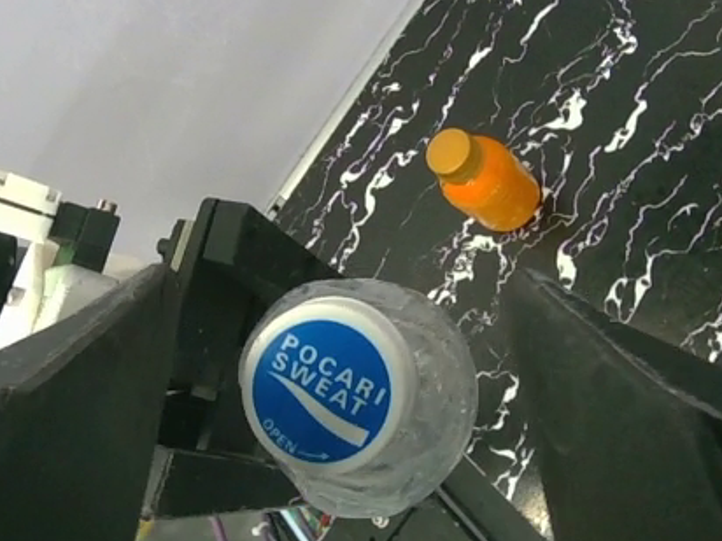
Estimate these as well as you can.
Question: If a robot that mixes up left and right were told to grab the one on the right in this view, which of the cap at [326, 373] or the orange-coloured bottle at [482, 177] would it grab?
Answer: The cap

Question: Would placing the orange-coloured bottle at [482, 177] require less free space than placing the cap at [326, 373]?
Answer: No

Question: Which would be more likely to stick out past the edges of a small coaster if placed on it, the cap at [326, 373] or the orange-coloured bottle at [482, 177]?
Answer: The orange-coloured bottle

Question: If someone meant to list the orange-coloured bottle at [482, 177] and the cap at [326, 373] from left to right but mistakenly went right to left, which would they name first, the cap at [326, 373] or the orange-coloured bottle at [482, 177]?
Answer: The orange-coloured bottle

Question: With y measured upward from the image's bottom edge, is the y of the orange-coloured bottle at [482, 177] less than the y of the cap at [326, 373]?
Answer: No

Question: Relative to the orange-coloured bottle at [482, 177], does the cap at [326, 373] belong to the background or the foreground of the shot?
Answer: The foreground

